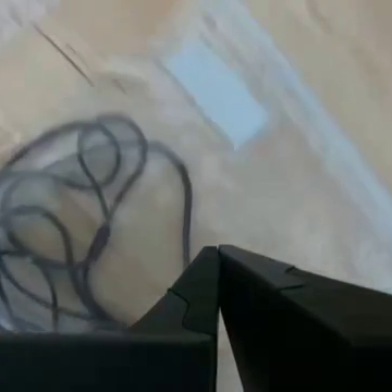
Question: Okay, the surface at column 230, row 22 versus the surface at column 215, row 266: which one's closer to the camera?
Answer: It looks like the surface at column 215, row 266 is nearer.

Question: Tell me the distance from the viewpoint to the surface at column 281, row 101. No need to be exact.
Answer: I'd say 148 mm.

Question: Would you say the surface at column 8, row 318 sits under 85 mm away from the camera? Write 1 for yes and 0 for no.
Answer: 0

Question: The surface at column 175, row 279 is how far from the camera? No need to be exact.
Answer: Approximately 139 mm.

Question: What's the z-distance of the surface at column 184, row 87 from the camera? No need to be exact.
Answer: Maybe 138 mm.

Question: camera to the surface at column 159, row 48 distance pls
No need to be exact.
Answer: About 135 mm from the camera.

